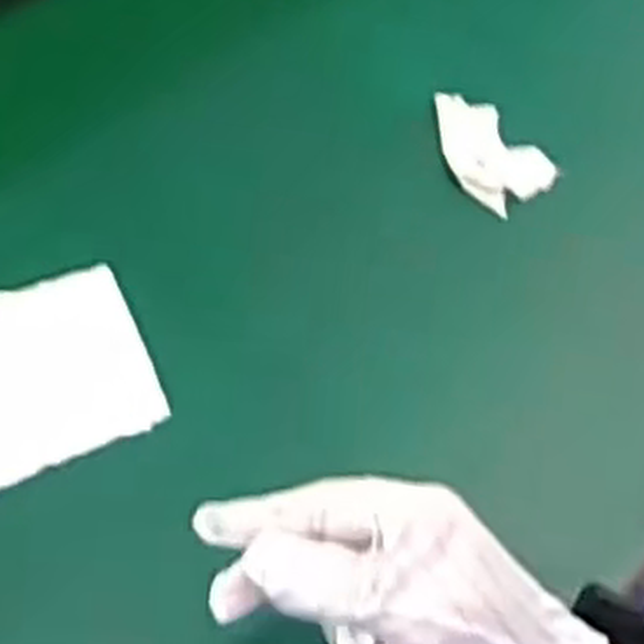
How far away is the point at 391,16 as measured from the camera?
764 mm

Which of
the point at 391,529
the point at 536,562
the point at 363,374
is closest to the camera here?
the point at 391,529

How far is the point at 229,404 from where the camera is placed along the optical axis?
1.953ft

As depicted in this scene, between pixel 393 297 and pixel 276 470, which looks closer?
pixel 276 470

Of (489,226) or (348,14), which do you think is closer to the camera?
(489,226)

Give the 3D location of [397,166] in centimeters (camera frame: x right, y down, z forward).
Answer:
(4.4, -9.2, 68.9)

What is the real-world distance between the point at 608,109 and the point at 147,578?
402 millimetres

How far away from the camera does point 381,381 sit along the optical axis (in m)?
0.616

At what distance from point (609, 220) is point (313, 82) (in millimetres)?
200

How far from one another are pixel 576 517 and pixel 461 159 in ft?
0.769

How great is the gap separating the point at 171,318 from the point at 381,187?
147 millimetres

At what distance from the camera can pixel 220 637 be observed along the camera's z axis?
0.518 m

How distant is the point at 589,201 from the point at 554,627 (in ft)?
1.004

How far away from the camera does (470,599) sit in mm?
432

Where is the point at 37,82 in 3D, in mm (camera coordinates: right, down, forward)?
(-162, -137, 680)

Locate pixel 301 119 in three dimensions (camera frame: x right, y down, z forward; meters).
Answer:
(-0.013, -0.121, 0.700)

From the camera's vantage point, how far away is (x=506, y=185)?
0.678m

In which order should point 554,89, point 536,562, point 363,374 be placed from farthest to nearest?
point 554,89 > point 363,374 > point 536,562

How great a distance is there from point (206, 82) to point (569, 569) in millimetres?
359

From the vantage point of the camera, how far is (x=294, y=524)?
464mm

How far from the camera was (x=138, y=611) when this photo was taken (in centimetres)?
52.8

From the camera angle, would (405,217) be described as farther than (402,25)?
No

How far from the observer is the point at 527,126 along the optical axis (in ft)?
2.322
